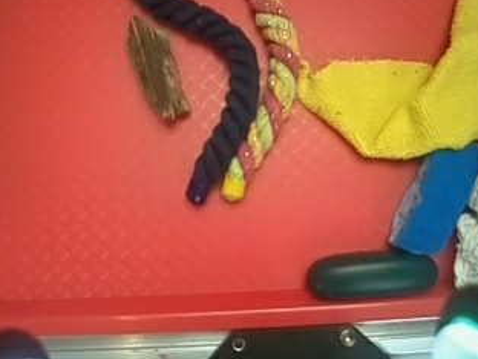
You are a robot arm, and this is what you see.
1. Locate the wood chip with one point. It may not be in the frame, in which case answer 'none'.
[160, 68]
